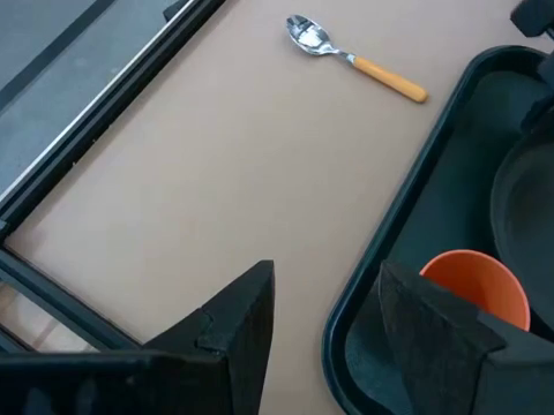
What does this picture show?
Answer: A robot gripper's dark jaws reach over a beige surface holding a spoon with a yellow-orange handle and a dark green tray with an orange cup and a dark round item in it.
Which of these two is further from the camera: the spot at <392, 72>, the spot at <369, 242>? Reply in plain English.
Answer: Out of the spot at <392, 72> and the spot at <369, 242>, the one further from the camera is the spot at <392, 72>.
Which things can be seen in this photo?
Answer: Spoon, dark green tray, orange cup, dark round item, black gripper jaws
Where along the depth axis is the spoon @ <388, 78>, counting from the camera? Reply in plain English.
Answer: From where the picture was taken, the spoon @ <388, 78> is about 42.5 centimeters away.
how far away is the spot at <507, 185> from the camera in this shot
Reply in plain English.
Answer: The depth of the spot at <507, 185> is 37.0 centimeters.
